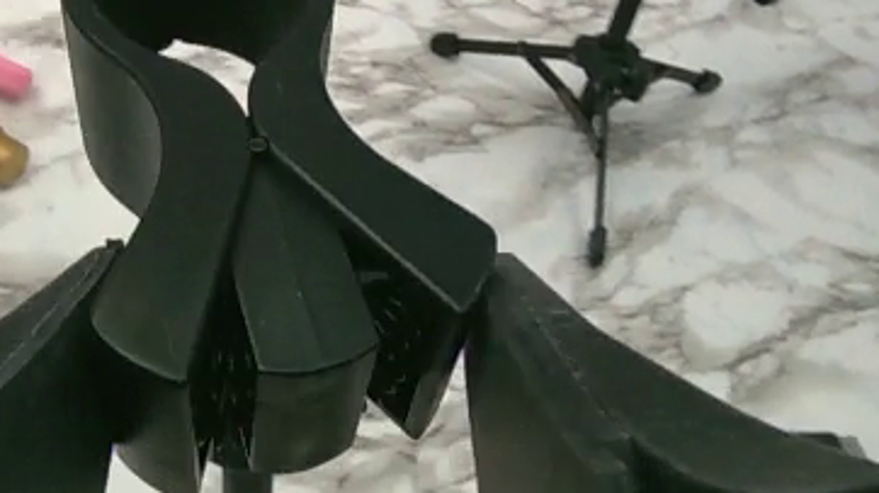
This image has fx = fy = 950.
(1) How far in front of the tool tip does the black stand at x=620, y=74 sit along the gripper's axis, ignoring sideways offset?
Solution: 31.5 centimetres
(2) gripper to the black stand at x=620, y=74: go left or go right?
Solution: right
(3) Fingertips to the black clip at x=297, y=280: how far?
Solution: 2.5 centimetres
